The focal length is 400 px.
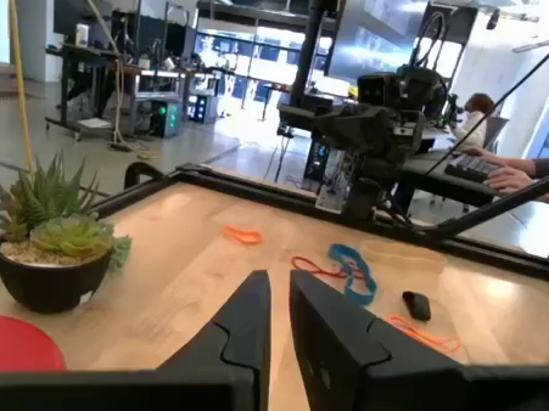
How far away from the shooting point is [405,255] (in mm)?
667

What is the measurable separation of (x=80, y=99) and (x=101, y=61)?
62.6 centimetres

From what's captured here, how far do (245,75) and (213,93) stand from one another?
43.5 centimetres

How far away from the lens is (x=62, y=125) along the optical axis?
398.0 centimetres

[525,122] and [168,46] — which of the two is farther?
[525,122]

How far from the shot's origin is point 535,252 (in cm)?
80.5

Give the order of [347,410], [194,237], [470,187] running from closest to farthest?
[347,410] < [194,237] < [470,187]

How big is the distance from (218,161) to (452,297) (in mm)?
3512

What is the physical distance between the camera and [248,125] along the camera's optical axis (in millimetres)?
4894

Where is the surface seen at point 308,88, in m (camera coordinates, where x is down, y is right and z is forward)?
(-0.404, 0.114, 1.378)

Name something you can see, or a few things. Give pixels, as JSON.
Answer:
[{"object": "blue band", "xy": [352, 269]}, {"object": "orange band", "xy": [241, 235]}]

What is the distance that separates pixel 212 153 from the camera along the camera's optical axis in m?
4.144

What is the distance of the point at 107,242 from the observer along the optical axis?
1.145 ft

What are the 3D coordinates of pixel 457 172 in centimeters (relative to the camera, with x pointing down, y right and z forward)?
(-9.2, 50.3, 113.9)

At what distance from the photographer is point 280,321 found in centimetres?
40.8

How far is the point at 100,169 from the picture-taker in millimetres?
3161

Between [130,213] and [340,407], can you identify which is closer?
[340,407]

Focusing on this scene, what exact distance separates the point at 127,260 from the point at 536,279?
26.32 inches
